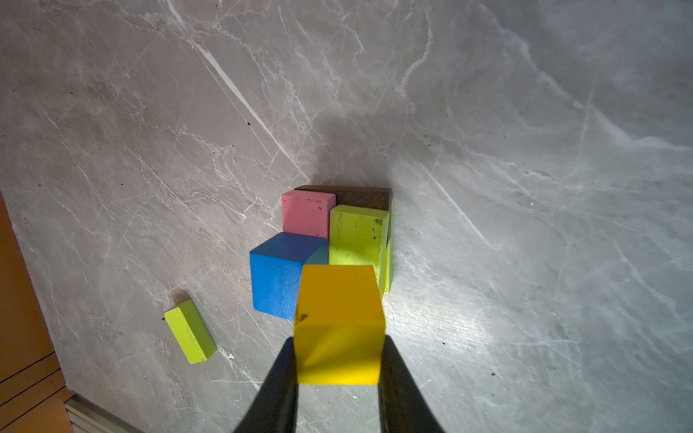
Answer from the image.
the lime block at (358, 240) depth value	12.8 centimetres
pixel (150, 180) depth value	23.9 centimetres
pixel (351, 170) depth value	16.8 centimetres
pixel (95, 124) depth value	24.8 centimetres
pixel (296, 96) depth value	16.9 centimetres
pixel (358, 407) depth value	21.5 centimetres
